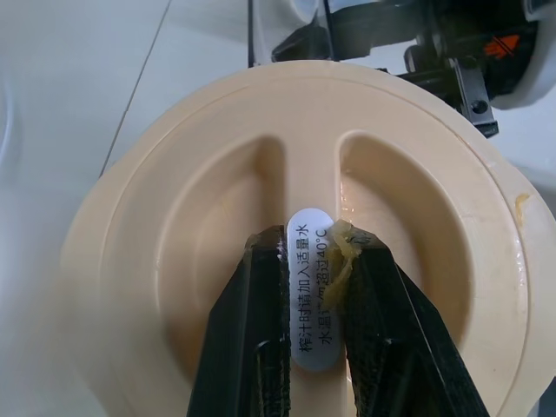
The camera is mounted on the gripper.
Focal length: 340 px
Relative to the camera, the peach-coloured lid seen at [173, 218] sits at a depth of 10.0 cm.
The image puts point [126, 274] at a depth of 9.3 cm.
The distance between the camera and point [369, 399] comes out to 6.8 cm.
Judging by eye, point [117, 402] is 8.5 cm from the camera.
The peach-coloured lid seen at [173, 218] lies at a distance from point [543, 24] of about 14.8 cm.
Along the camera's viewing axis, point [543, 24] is 12.3 cm out.
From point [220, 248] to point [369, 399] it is 6.1 cm.
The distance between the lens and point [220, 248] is 11.0 cm.
